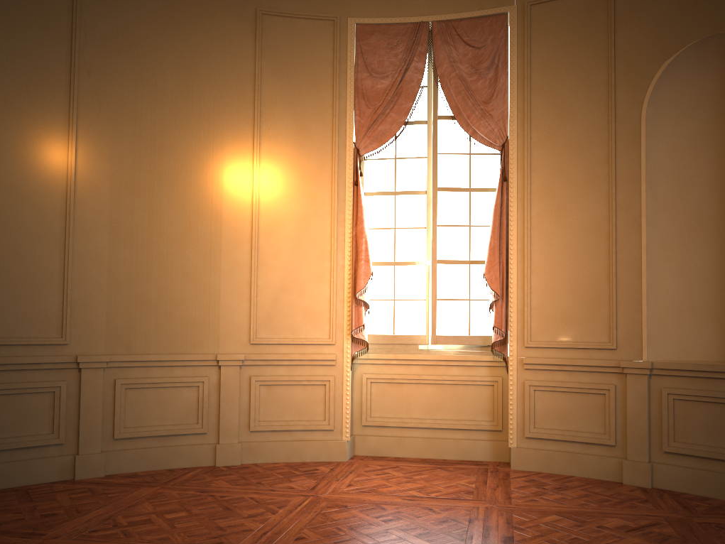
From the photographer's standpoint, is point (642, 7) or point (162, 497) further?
point (642, 7)

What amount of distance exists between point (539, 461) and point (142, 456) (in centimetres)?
305

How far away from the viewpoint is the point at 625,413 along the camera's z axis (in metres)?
4.50

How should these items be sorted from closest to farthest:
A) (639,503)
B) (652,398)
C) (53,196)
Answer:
1. (639,503)
2. (652,398)
3. (53,196)

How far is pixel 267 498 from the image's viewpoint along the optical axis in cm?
403

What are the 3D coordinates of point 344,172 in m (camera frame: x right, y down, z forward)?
(-0.15, -0.85, 5.41)

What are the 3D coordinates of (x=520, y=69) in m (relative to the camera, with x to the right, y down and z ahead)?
(1.29, -1.65, 5.16)

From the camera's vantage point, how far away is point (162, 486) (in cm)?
436

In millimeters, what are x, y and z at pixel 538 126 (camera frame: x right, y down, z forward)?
(1414, -1170, 5052)

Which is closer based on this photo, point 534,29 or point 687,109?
point 687,109

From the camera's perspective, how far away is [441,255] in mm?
5347

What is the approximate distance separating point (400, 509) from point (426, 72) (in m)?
3.58

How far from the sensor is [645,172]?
455cm

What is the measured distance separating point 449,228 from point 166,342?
2484mm

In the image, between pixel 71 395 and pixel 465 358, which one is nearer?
pixel 71 395

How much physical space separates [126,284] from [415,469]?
2.66 meters

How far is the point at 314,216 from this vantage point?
17.6ft

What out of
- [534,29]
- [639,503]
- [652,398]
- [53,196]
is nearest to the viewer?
[639,503]

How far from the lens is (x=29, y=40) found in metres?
4.65

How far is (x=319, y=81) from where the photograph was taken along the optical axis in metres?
5.47

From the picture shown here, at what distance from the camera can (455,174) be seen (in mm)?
5405

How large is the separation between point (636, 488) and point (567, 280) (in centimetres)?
159

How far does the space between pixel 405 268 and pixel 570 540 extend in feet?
9.21
